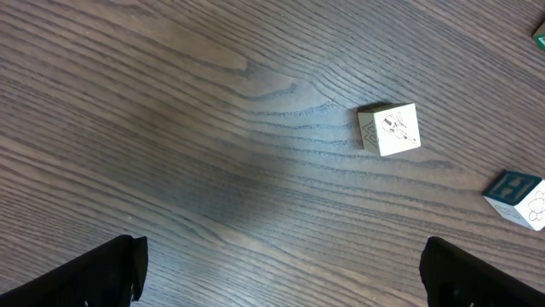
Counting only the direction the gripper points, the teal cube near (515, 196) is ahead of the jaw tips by 10.7 centimetres.
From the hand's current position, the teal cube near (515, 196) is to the right.
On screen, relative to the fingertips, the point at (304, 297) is lower.
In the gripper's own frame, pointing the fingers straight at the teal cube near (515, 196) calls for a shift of 18.9 centimetres right and 5.1 centimetres down.
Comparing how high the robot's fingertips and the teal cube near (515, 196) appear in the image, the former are lower.
